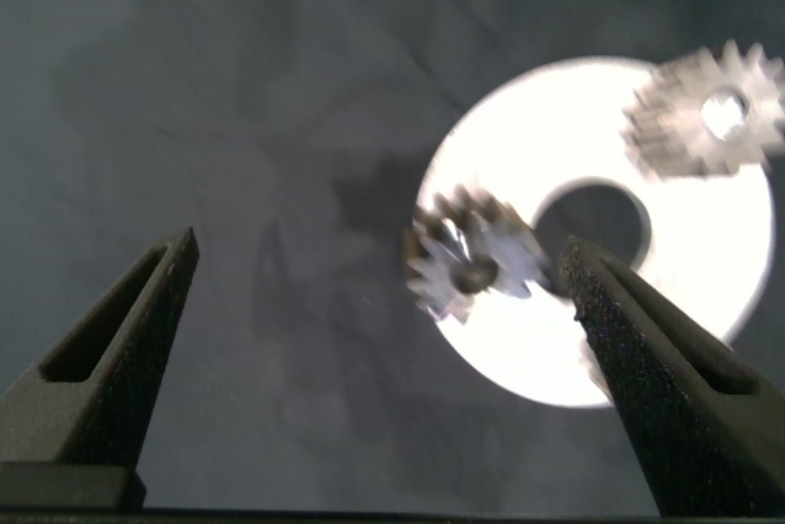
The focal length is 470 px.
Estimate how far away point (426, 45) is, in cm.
18.2
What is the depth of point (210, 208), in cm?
19.9
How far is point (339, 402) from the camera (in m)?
0.21
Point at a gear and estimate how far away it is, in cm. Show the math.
Pixel: (713, 114)
Opposite edges: (713, 56), (713, 172)
Apparent span = 172 - 56 = 116 px
Physical span ≈ 3.6 cm
Depth = focal length · physical span / apparent span = 470 · 3.6 / 116 = 14.6 cm
